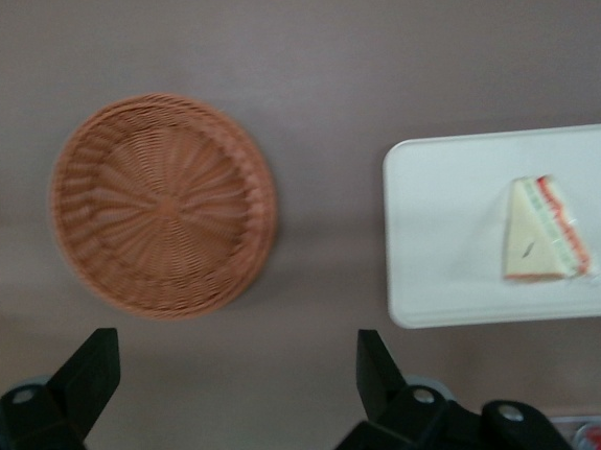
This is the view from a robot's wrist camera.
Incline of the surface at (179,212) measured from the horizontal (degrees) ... 1 degree
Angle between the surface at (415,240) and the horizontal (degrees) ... 0 degrees
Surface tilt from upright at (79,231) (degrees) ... 35 degrees
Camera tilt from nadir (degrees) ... 11 degrees
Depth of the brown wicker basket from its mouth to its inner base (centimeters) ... 4 centimetres
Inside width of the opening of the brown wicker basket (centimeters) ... 27 centimetres
